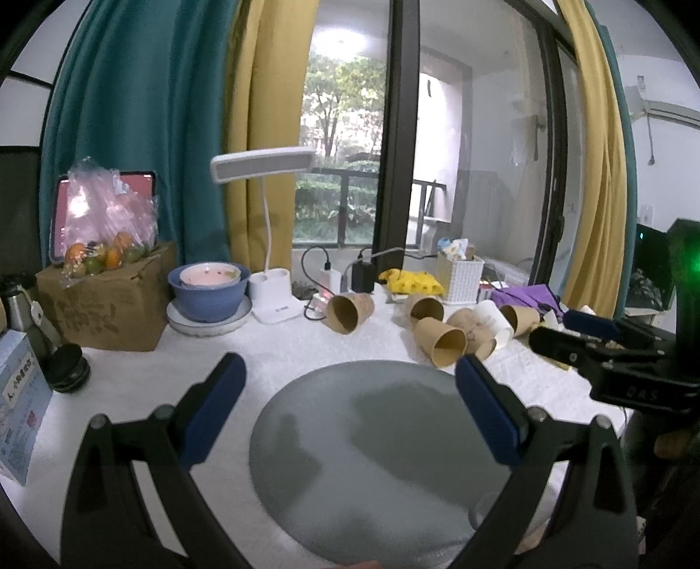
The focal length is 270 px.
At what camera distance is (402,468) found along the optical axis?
23.1cm

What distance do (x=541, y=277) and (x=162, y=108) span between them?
5.150ft

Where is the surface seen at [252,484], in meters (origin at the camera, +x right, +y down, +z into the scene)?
(-0.093, 0.196, 0.197)

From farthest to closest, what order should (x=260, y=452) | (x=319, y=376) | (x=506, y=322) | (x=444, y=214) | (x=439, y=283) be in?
(x=444, y=214) → (x=439, y=283) → (x=506, y=322) → (x=319, y=376) → (x=260, y=452)

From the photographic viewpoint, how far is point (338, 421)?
0.967ft

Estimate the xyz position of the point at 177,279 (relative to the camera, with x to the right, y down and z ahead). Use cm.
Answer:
(-31.8, -0.8, 43.6)

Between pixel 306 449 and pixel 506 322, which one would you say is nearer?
pixel 306 449

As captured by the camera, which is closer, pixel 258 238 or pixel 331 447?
pixel 331 447

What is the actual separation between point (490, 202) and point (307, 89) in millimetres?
766

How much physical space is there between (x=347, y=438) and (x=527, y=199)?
3.953 feet

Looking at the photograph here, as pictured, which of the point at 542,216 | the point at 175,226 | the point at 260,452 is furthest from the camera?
the point at 542,216

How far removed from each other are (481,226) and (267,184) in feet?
2.67

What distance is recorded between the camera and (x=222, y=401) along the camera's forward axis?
84 mm

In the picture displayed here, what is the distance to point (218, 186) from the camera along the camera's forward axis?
0.46 metres

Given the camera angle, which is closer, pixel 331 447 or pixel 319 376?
pixel 331 447

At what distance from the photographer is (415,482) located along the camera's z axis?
8.35 inches

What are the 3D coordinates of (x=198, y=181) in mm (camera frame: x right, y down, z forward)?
(-295, -203, 449)

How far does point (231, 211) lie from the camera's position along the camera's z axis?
0.50m

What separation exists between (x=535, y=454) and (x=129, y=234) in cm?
58.4

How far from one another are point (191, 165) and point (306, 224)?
15.08 inches

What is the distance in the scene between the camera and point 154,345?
36.2cm

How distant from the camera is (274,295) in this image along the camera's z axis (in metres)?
0.55

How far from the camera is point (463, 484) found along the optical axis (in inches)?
8.00
